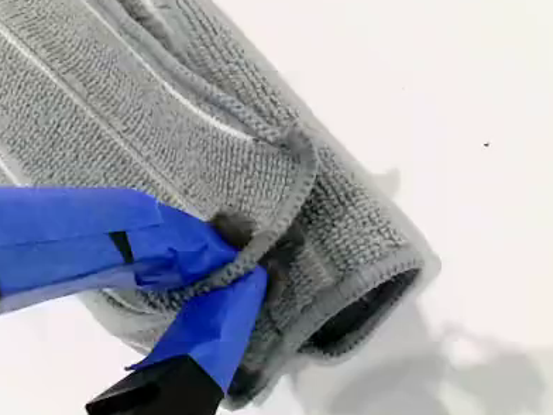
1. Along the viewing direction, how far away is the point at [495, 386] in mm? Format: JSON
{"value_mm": 159}
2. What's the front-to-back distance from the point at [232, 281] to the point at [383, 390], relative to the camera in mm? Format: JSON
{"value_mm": 45}
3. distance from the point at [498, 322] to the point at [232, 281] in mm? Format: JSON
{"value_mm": 69}
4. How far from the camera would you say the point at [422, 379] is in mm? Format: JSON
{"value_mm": 170}
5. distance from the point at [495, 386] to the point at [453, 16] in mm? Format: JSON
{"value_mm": 91}
